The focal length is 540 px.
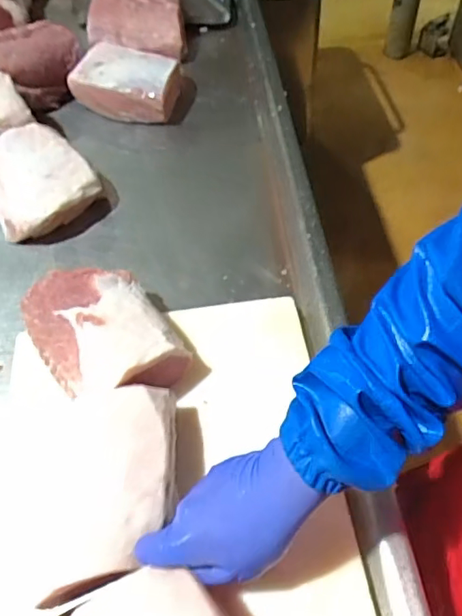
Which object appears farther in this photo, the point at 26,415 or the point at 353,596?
the point at 26,415

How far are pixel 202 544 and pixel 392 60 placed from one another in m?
2.326

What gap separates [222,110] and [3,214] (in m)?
0.373

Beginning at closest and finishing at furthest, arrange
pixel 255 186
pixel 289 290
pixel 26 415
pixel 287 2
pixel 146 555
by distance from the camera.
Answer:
1. pixel 146 555
2. pixel 26 415
3. pixel 289 290
4. pixel 255 186
5. pixel 287 2

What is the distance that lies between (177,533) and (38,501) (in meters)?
0.158

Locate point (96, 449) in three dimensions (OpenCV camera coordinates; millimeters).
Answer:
(-116, 123, 472)

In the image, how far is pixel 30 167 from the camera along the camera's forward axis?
69.8 centimetres

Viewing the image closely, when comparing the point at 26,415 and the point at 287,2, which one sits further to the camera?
the point at 287,2

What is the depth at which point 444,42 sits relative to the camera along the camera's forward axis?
2.242m

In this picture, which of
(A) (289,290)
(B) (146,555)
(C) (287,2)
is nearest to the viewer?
(B) (146,555)

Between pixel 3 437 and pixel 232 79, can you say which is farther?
pixel 232 79

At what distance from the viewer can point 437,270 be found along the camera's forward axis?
31.1cm

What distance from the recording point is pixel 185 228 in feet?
2.328

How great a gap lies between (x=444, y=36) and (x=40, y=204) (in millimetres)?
2160

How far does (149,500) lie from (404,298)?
0.254 meters

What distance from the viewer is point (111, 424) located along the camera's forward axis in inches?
18.79

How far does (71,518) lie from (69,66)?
0.687 m

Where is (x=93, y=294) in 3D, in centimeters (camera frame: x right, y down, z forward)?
(-13.7, -1.4, 55.2)

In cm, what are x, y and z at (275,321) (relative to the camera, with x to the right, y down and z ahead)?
(5.0, 1.6, 60.0)

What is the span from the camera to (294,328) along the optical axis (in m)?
0.597

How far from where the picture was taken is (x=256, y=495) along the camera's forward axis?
367mm

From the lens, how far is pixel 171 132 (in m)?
0.830

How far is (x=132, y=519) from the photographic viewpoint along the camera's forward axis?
1.365 ft
